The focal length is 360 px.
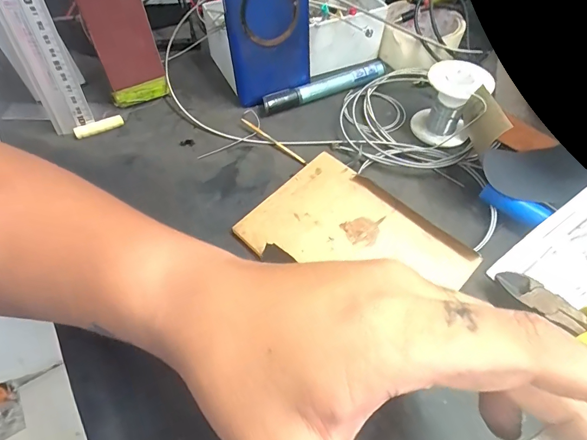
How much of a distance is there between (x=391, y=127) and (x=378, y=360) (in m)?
0.29

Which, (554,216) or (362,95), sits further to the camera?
(362,95)

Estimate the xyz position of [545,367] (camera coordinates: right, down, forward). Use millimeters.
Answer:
(71, 41, 103)

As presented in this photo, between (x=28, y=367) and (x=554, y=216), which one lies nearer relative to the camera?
(x=554, y=216)

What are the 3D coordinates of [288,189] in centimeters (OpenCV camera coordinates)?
(-0.4, -2.5, 29.1)

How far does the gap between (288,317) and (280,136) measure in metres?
0.25

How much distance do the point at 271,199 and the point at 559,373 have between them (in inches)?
8.42

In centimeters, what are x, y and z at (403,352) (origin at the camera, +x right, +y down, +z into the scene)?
(3.2, 3.9, 10.7)

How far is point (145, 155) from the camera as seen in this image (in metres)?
0.33

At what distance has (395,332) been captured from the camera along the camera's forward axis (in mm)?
110

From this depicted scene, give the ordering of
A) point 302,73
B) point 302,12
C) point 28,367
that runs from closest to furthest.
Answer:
point 302,12 < point 302,73 < point 28,367

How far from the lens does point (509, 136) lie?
30.9 cm

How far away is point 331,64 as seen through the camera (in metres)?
0.40

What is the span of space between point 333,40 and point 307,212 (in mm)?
213

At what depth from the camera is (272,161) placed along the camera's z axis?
1.055 feet

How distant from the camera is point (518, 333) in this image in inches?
4.18

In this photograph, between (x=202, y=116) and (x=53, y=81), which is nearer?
(x=53, y=81)

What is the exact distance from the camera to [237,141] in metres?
0.34

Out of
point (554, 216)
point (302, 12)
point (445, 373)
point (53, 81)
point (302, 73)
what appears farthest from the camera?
point (302, 73)

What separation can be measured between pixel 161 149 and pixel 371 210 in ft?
0.65

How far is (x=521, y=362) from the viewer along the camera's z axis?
0.337ft

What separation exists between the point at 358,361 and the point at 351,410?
18 mm

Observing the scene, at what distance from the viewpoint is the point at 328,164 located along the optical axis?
0.30 m
